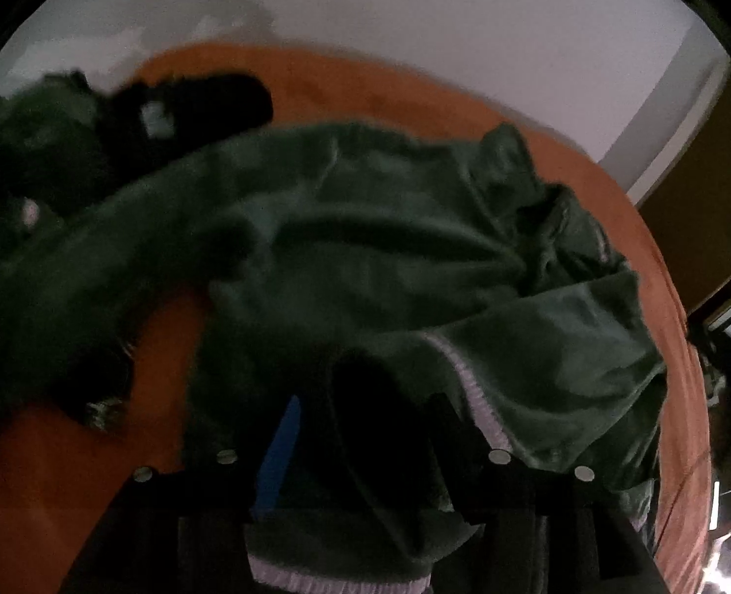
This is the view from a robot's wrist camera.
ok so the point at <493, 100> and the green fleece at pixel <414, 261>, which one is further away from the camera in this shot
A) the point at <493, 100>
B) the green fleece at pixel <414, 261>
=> A)
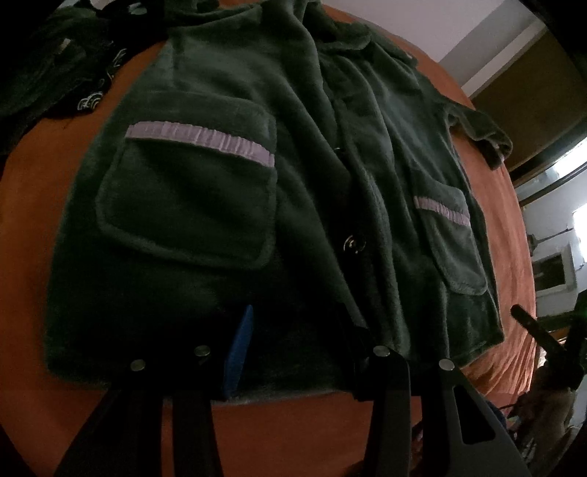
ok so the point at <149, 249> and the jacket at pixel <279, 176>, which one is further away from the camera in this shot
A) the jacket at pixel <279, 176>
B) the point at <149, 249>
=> A)
